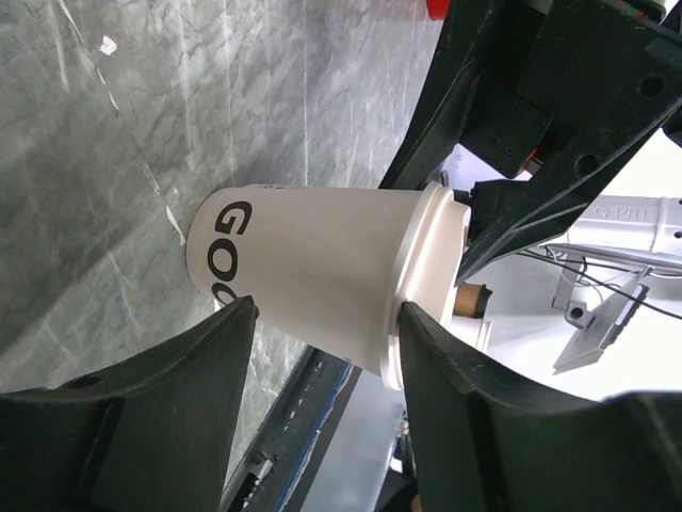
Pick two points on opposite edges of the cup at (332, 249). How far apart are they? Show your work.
Physical span ≈ 7.0 cm
Endpoints: (289, 334), (363, 189)
Span in pixels = √((363 − 289)² + (334 − 189)²) = 163 px
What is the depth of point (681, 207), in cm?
44.1
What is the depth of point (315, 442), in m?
0.40
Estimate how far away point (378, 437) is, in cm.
66.9
